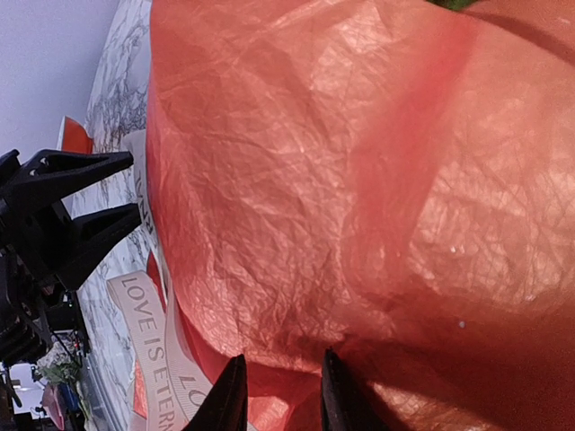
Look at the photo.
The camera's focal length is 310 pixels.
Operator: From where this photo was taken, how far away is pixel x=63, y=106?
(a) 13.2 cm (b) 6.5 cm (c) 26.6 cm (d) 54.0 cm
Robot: d
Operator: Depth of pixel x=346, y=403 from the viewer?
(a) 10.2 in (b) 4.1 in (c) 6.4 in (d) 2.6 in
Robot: d
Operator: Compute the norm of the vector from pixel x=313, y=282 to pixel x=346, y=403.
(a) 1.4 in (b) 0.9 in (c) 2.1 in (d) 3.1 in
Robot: a
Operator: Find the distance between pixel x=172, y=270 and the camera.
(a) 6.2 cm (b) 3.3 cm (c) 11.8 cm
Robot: c
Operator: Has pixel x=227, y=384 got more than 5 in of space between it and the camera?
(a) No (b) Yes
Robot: a
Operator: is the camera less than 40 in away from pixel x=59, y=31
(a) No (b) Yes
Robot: b
